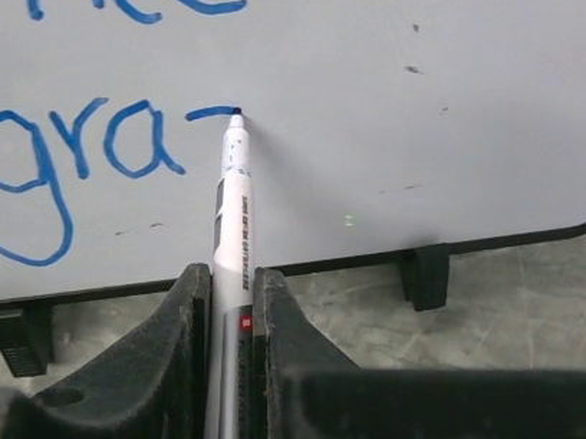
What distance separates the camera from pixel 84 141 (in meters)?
0.19

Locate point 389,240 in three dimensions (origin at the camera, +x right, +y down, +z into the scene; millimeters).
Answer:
(37, 8, 239)

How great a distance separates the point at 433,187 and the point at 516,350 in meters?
0.09

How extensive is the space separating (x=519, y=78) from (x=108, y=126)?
0.13 metres

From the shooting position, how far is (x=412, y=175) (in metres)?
0.22

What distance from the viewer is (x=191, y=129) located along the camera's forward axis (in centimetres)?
19.7

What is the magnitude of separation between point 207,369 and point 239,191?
5.6 centimetres

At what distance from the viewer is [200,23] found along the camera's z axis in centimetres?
17.5

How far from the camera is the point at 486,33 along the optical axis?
0.627 feet

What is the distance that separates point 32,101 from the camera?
7.18 inches

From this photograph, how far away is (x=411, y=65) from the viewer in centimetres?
19.4

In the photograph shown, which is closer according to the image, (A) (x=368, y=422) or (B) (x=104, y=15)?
(A) (x=368, y=422)

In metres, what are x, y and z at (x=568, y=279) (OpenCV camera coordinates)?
(0.120, 0.026, 0.279)

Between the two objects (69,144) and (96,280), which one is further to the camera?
(96,280)

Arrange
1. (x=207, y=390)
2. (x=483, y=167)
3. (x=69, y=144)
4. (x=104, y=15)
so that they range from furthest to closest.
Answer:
1. (x=483, y=167)
2. (x=69, y=144)
3. (x=104, y=15)
4. (x=207, y=390)

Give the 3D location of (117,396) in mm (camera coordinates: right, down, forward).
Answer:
(-22, 22, 76)

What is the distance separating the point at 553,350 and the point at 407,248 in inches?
3.31

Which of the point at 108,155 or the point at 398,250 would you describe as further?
the point at 398,250

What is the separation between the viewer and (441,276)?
0.24 meters

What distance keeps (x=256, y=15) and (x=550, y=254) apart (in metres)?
0.18

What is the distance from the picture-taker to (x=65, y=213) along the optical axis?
0.21m

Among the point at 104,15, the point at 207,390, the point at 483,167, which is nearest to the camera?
the point at 207,390

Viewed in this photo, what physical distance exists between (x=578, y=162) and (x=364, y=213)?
7.9 cm
